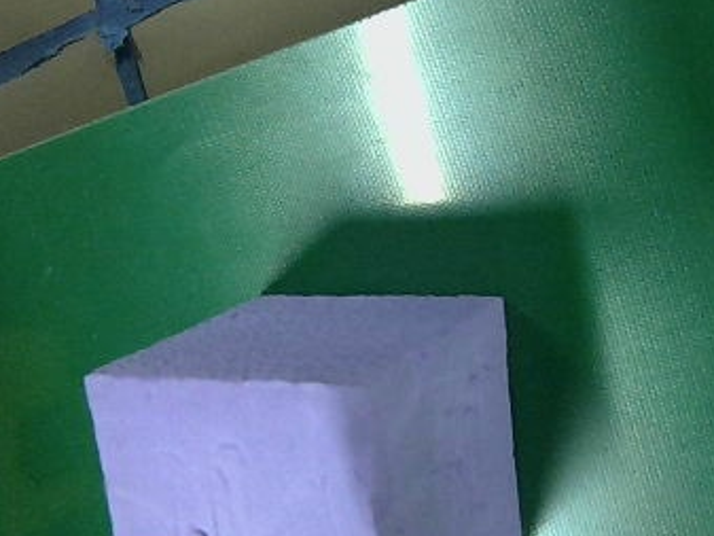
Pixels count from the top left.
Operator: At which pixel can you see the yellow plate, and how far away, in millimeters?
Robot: I can't answer that: there isn't a yellow plate in the photo.
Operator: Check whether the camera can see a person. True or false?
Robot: false
